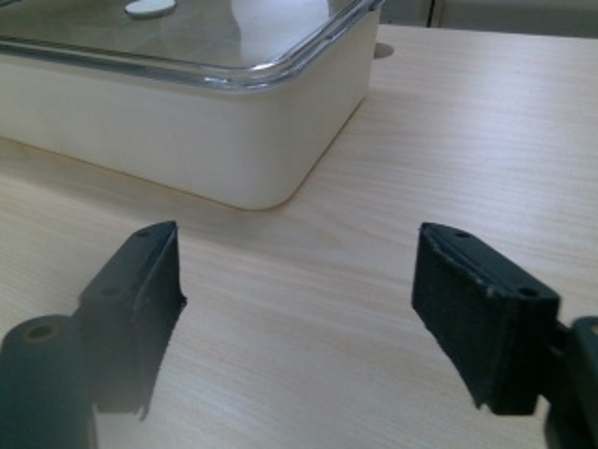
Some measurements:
Please determine how far apart pixel (374, 375) and the box near (174, 148) are. (in cm) A rough figure will do.
Roughly 15 centimeters

I need to know which of pixel (539, 227) and pixel (374, 375) is farther from the camera.
Pixel (539, 227)

Looking at this photo, what's the depth of pixel (234, 231), in cm? A rough figure will do.
Roughly 22 centimeters

Say the depth of the box near (174, 148). (in cm) A rough figure will do.
Roughly 22 centimeters

how far between pixel (195, 427) and pixel (234, 231)
(in cm) A rough figure will do.
Roughly 11 centimeters

Give the depth of pixel (247, 124) relative to the camera. (in cm) A rough figure will do.
Roughly 19 centimeters

How distant is pixel (247, 124) from pixel (483, 371), in cm? A rough figure will do.
Roughly 14 centimeters

